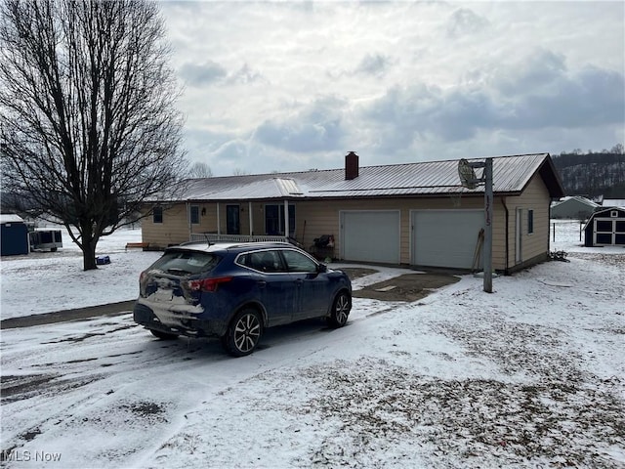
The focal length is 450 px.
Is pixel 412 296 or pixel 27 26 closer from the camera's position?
pixel 412 296

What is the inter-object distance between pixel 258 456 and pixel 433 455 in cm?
143

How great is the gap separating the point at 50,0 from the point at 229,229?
11.1 m

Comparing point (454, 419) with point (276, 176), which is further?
point (276, 176)

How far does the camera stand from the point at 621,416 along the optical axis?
4.61 m

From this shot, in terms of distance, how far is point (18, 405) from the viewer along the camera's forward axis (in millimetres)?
4566

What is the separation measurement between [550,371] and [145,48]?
15.1 metres

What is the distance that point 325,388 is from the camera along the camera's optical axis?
16.8ft

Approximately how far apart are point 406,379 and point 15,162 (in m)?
13.2

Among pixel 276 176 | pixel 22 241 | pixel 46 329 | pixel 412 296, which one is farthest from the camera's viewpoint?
pixel 22 241

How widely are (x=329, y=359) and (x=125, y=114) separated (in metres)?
12.0

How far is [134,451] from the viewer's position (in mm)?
3676

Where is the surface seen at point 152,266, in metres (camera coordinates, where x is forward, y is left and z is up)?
(6.49, 2.28, -0.45)

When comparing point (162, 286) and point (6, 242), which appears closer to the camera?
point (162, 286)

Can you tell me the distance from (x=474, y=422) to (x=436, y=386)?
0.92 meters

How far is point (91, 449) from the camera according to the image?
3.70m

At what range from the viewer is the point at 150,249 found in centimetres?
2416

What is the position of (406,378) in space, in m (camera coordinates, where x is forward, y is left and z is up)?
(5.49, -1.14, -1.74)

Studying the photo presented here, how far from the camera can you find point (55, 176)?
14.0 m

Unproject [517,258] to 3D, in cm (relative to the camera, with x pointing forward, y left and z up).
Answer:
(1503, -678, -79)

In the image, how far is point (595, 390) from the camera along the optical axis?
17.6 ft

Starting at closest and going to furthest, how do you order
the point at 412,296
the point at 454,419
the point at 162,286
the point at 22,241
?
the point at 454,419 < the point at 162,286 < the point at 412,296 < the point at 22,241

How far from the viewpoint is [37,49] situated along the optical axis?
1352 cm
